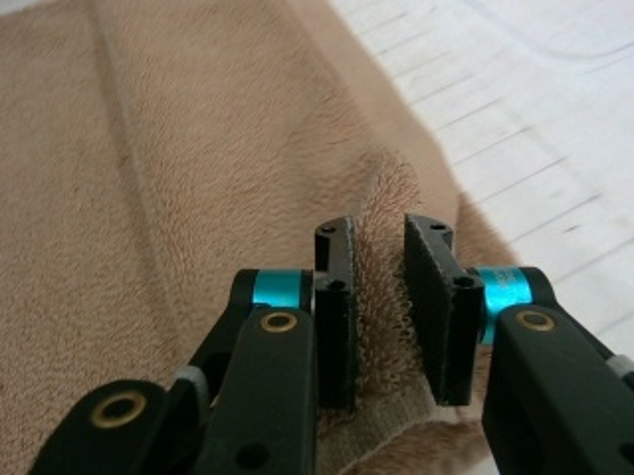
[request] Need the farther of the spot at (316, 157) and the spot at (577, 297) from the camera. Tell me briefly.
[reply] the spot at (316, 157)
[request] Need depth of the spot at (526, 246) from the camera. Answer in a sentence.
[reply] It's about 14.5 cm away.
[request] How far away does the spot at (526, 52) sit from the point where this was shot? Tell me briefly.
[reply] Approximately 19.0 cm.
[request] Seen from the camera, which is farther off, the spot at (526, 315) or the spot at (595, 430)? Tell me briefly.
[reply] Looks like the spot at (526, 315).
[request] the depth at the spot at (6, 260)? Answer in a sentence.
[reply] It's roughly 18.5 cm from the lens.
